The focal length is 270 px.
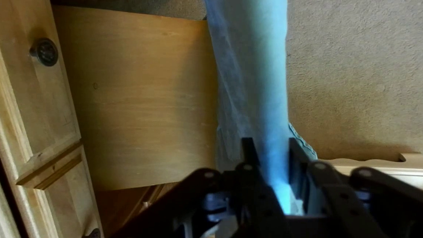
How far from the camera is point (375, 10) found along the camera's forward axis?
0.783 meters

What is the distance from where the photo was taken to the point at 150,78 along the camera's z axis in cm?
57.0

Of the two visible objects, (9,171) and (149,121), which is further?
(149,121)

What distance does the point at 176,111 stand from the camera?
0.585m

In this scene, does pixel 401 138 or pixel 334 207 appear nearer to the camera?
pixel 334 207

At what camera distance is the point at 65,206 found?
371mm

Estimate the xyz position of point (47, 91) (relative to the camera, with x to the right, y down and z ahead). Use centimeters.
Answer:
(-20.1, -3.4, 33.8)

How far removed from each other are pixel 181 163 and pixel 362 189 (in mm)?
534

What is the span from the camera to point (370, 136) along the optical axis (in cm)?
91.9

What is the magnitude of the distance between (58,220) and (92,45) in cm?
35.5

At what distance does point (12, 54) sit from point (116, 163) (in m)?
0.403

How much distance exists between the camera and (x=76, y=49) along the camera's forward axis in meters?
0.573

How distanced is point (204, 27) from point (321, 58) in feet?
1.642

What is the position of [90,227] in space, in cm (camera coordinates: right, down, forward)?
(-18.8, 17.0, 42.6)

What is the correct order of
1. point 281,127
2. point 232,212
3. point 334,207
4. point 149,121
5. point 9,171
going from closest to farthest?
point 334,207 < point 232,212 < point 281,127 < point 9,171 < point 149,121

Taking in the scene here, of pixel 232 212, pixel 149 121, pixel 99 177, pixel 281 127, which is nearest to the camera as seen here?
pixel 232 212

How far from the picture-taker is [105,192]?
0.709 metres

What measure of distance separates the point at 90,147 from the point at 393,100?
0.922m

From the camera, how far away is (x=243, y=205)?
9.7 cm

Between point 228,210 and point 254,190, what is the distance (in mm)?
27

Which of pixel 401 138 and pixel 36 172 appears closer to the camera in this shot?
pixel 36 172

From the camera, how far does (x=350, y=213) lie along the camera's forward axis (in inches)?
3.41

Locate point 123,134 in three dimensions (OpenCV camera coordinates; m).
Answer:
(-0.203, 0.035, 0.623)
